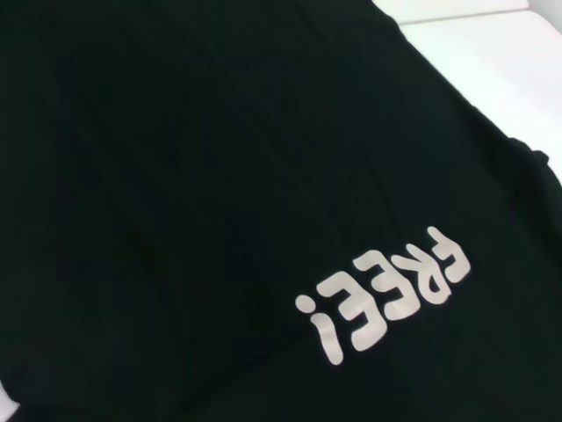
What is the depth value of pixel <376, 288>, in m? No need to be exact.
about 0.38 metres
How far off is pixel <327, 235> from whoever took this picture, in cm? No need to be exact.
about 40 centimetres
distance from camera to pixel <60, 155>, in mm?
about 341 millimetres
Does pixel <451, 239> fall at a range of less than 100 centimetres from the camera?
yep
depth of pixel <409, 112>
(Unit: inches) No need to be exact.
about 21 inches
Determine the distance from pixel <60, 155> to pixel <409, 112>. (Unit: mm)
about 338 millimetres
